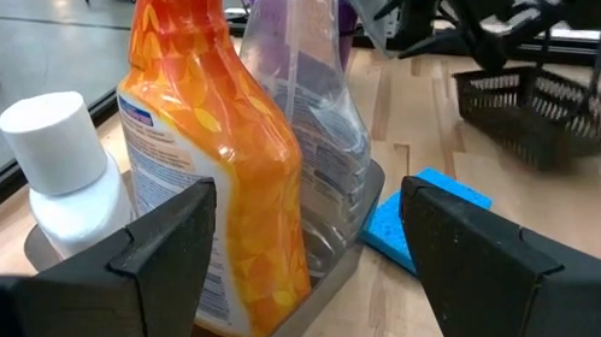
Question: In the image from the wrist camera, what shift lines the gripper up on the pink-trigger spray bottle seen at (313, 61)?
Answer: 1.1 cm to the right, then 1.4 cm up

Question: How far ahead of your fingertips is the pink-trigger spray bottle seen at (313, 61), counting only the way the gripper faces?
A: 12.1 cm
B: 23.6 cm
Answer: A

